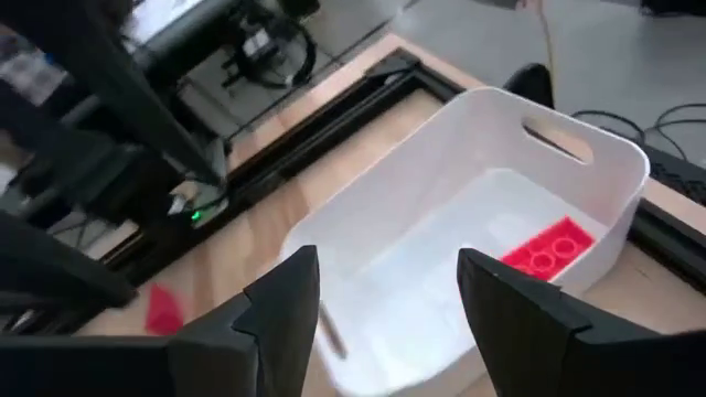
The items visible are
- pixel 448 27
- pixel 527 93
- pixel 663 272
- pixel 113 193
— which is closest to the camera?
pixel 663 272

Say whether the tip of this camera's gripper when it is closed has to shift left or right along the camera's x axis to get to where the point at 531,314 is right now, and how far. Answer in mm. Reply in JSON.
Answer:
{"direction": "right", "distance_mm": 23}

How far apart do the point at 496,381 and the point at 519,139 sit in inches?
8.94

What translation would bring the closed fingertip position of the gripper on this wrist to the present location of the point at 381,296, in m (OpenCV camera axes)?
(0.008, 0.060, 0.185)

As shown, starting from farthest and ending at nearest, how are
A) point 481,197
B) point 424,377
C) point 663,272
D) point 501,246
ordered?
point 481,197, point 501,246, point 663,272, point 424,377

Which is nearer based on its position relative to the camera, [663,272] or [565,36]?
[663,272]

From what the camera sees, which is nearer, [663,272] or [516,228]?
[663,272]

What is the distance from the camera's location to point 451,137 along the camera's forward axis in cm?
29.3

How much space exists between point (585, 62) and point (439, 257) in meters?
1.70

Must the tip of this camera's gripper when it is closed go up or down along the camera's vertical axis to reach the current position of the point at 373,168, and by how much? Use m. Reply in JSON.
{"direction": "up", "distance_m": 0.044}

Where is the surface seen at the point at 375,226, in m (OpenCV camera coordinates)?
(0.015, 0.022, 0.309)

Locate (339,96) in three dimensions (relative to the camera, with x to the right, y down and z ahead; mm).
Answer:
(-27, -150, 512)

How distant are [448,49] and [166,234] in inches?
80.57

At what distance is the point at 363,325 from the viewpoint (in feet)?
0.93

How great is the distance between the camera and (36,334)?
49.5cm

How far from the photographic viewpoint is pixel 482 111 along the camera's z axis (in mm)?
281

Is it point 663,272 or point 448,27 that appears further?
point 448,27

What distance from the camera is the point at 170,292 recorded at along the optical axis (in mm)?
440

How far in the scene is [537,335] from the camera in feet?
0.22

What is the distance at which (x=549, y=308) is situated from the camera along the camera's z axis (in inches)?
2.65

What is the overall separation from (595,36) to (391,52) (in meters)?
1.63

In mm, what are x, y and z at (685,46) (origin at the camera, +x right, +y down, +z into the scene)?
(1260, -594, 1364)

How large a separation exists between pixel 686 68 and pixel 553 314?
5.824 ft

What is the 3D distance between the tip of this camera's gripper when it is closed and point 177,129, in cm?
8.6

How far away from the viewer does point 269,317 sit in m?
0.07

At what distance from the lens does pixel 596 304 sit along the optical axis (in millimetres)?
222
